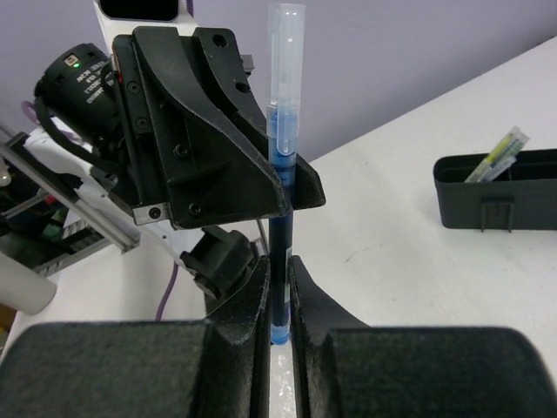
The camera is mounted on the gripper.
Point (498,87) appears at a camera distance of 25.4 inches.
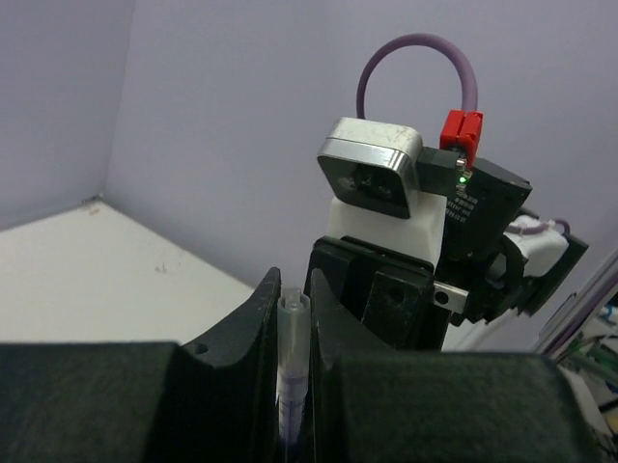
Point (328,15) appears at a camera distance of 26.2 inches.
